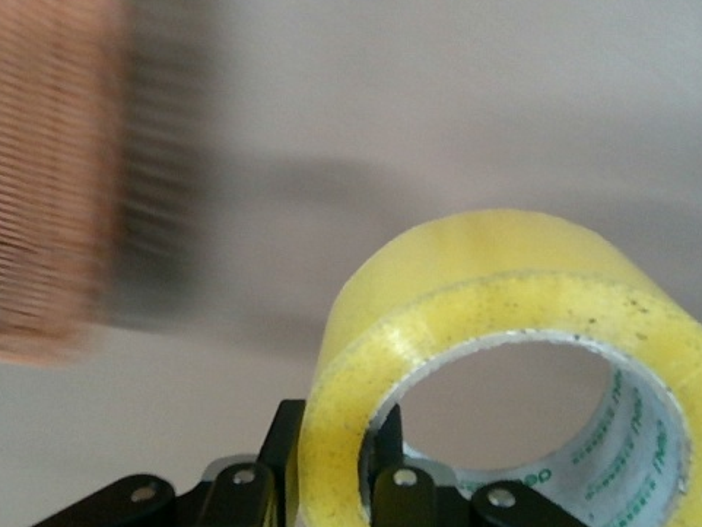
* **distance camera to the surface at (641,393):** 141 millimeters
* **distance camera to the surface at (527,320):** 116 millimeters
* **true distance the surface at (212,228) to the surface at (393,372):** 211 millimeters
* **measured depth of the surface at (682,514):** 129 millimeters
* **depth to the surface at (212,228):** 312 millimeters
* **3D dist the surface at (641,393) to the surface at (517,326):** 50 millimeters
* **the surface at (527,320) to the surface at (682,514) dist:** 63 millimeters
